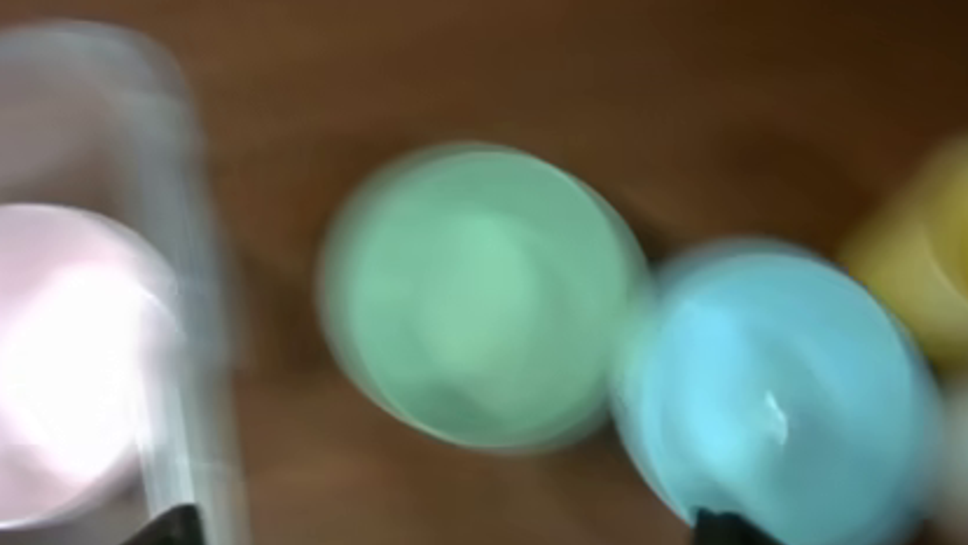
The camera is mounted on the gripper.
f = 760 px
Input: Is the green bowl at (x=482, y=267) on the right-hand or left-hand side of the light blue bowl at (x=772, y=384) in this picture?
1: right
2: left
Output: 2: left
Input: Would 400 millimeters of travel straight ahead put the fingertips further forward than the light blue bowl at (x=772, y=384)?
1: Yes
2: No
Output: 1: Yes
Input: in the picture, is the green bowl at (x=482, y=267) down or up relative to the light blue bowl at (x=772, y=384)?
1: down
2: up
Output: 2: up
